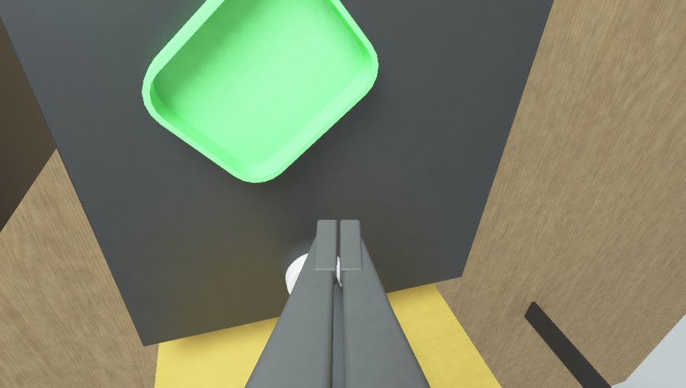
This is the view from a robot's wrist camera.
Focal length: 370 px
Input: Where is the spot at pixel x=44, y=16 left-right relative to the gripper fingers, and how far?
Output: Seen from the wrist camera, the spot at pixel x=44, y=16 is offset from the fingertips by 240 millimeters left.
Input: Side offset from my fingertips to the tray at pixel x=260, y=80?
Output: Relative to the jaws, the side-to-side position of the tray is 82 millimeters left.
Input: from the fingertips, is the spot at pixel x=243, y=294 under 800 millimeters away
Reply YES or NO.
Output: YES
Input: Is the spot at pixel x=365, y=19 located at the right of the gripper, in this picture? Reply YES or NO.
Output: YES
Input: What forward distance along the gripper's axis separates the fingertips from the tray?
Output: The tray lies ahead of the gripper tips, along the gripper axis, by 257 millimeters.
